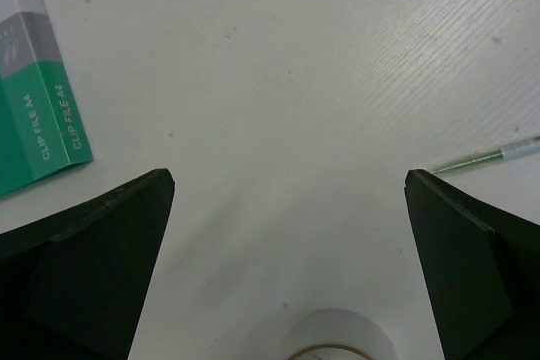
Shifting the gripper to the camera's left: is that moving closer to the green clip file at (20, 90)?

yes

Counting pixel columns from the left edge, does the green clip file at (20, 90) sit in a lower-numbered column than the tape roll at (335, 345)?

yes

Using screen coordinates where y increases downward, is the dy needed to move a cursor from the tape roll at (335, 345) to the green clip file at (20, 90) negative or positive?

negative

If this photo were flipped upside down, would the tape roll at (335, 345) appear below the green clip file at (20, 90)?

no

